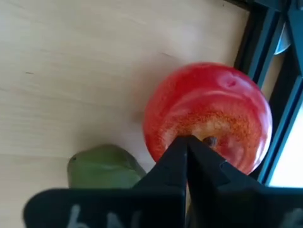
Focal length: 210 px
I want to know how far the red apple at (x=208, y=114) is from the camera. 109 mm.
Estimate the true distance between the surface at (x=244, y=161) and the red apple at (x=208, y=114). 36 mm.
Assess if the surface at (x=213, y=101) is at a larger distance from the camera than the surface at (x=268, y=28). No.
Which one is more distant from the lens: the surface at (x=181, y=122) or the surface at (x=258, y=66)? The surface at (x=258, y=66).
Please report the distance between the lens and the surface at (x=97, y=79). 153 mm.
Hey, which is nearer the camera, the surface at (x=135, y=105) or the surface at (x=244, y=161)? The surface at (x=244, y=161).
